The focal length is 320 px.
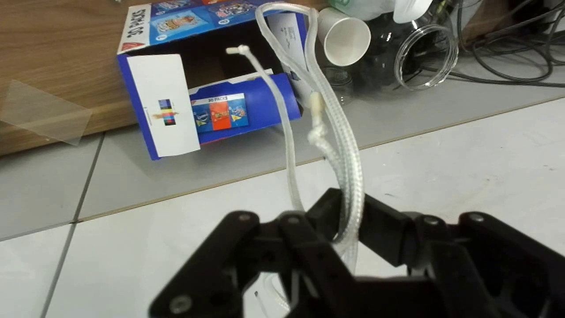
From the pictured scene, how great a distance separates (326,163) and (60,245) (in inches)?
16.99

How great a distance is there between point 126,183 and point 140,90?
22.6cm

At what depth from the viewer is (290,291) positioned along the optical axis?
0.116m

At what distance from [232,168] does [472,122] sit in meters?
0.461

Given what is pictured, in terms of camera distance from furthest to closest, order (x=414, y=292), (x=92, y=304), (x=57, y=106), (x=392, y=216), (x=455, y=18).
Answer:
1. (x=455, y=18)
2. (x=57, y=106)
3. (x=92, y=304)
4. (x=392, y=216)
5. (x=414, y=292)

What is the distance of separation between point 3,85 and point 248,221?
687mm

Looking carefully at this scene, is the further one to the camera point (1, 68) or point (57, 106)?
point (57, 106)

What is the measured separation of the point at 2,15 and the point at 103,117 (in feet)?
0.711

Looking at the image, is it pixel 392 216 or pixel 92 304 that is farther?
pixel 92 304

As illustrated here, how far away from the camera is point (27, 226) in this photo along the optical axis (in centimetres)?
51.9

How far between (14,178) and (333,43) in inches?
25.88

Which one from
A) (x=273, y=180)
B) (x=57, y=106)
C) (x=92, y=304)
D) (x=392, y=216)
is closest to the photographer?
(x=392, y=216)

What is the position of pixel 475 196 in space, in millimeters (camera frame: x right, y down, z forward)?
(282, 53, 480)

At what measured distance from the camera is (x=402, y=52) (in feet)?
1.940

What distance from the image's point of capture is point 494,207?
0.461 meters

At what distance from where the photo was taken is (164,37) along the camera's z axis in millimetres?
401

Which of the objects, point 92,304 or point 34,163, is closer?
point 92,304

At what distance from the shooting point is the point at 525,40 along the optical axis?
79.5 cm

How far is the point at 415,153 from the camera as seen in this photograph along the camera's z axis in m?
0.567

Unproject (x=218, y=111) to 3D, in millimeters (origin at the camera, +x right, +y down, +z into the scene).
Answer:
(-101, -75, 496)

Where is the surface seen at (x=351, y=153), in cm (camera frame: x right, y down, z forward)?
(3.2, -0.3, 15.4)

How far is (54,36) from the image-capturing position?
55.8 centimetres

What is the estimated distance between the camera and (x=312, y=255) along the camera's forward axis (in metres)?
0.098
